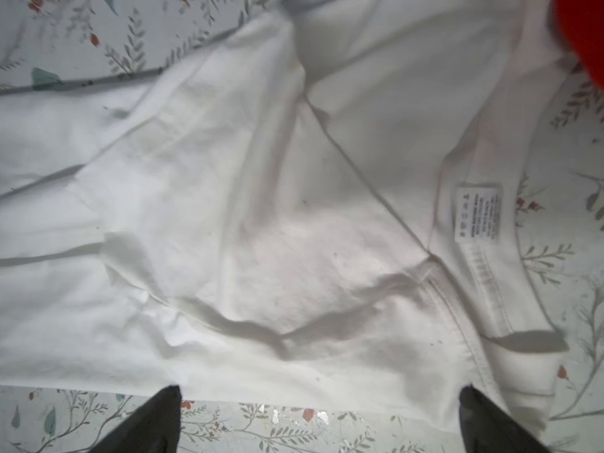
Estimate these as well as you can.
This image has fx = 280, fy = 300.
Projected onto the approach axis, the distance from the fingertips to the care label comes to 9 centimeters.
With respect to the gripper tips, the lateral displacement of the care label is 9 centimeters to the right.
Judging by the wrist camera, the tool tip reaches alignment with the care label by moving up.
